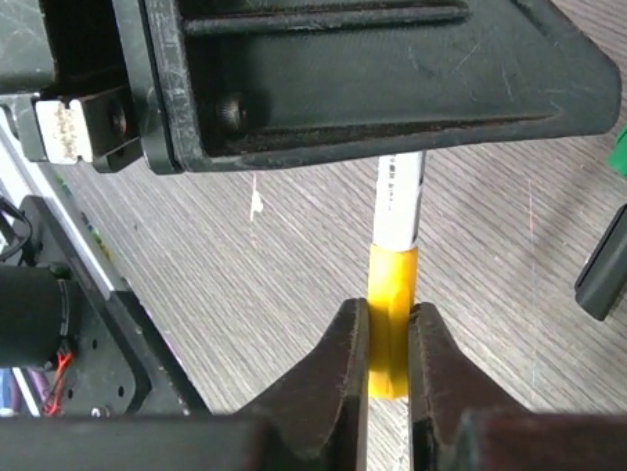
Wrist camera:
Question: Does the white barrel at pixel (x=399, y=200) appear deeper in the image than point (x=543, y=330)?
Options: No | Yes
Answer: No

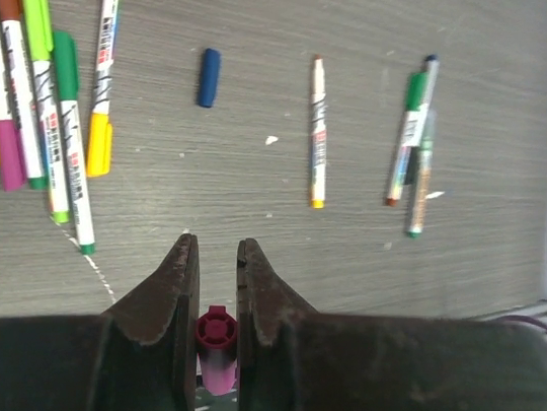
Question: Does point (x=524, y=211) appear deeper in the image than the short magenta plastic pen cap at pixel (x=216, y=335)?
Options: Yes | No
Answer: Yes

